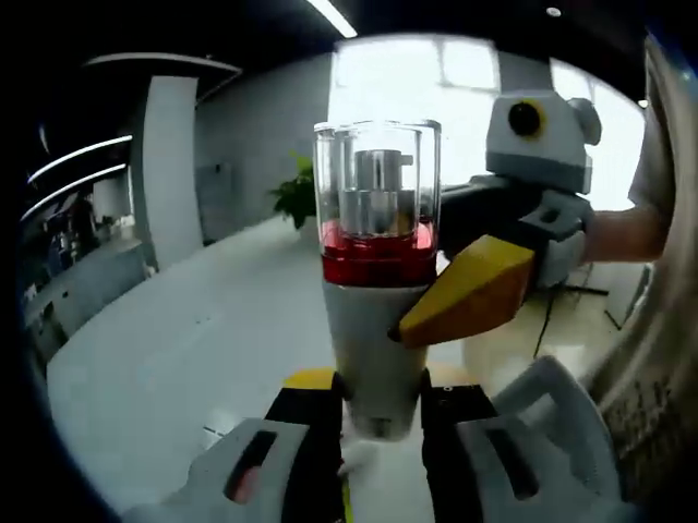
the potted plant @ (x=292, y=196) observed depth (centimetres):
87.1
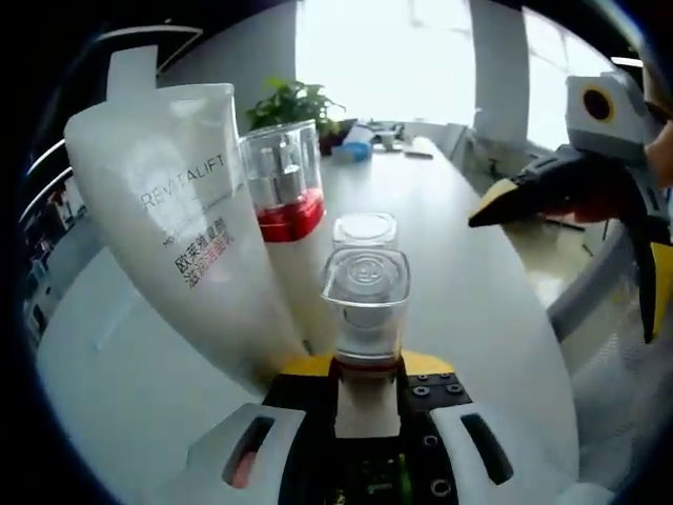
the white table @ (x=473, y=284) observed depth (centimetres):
23.0
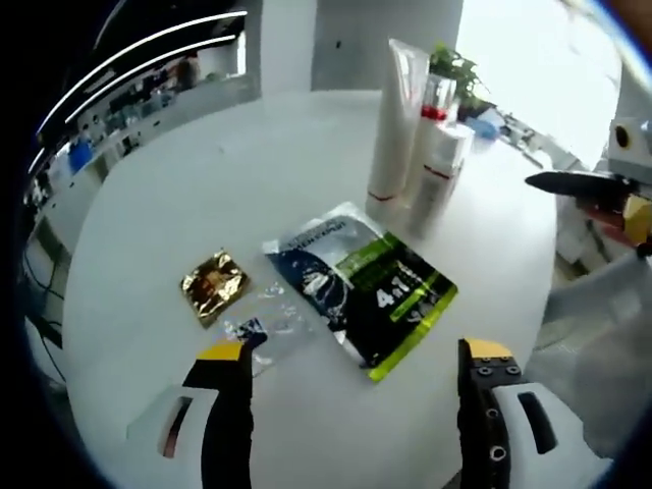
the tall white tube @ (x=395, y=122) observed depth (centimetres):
15.4
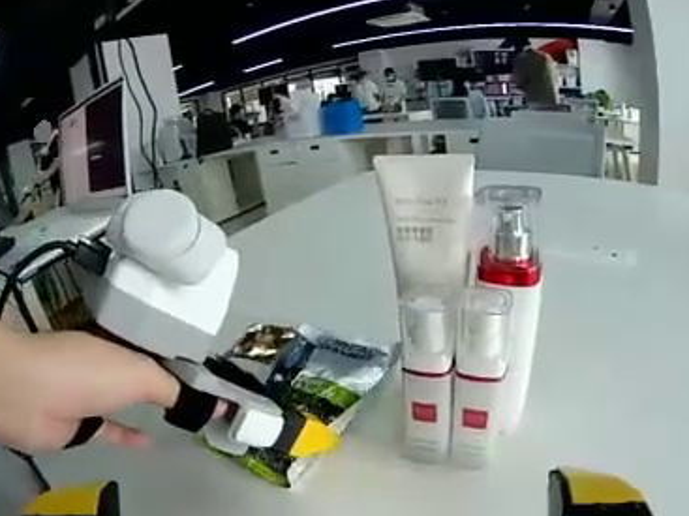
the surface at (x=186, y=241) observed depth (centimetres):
17.0
